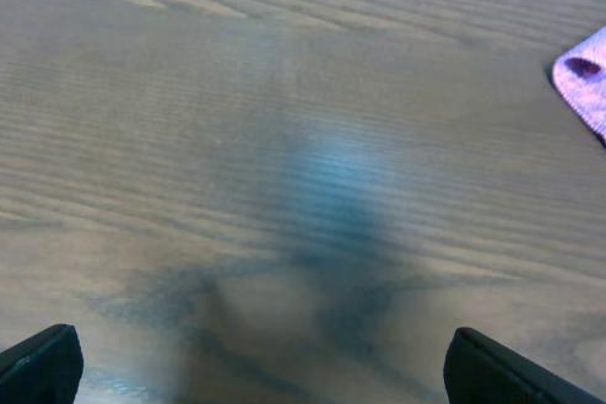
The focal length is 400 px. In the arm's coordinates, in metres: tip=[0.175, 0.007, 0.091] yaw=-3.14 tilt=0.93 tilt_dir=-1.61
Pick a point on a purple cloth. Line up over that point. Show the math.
Purple cloth: pixel (601, 70)
Where the gripper would land: (243, 378)
Gap right in the image ≈ 0.252 m
Gap up in the image ≈ 0.207 m
Image right, in the arm's axes = (cos(yaw), sin(yaw)) = (cos(-3.14), sin(-3.14)) = (-1.000, -0.002)
Image up, in the arm's axes = (-sin(yaw), cos(yaw)) = (0.002, -1.000)
Move = gap right × image right + gap up × image up = 0.252 × (-1.000, -0.002) + 0.207 × (0.002, -1.000) = (-0.252, -0.208) m
New position = tip + move = (0.175, 0.007) + (-0.252, -0.208) = (-0.077, -0.201) m
Distance to move = √((-0.252)² + (-0.208)²) = 0.327 m
Lined up to begin with (within 0.02 m)? 0.327 ≥ 0.02, so no
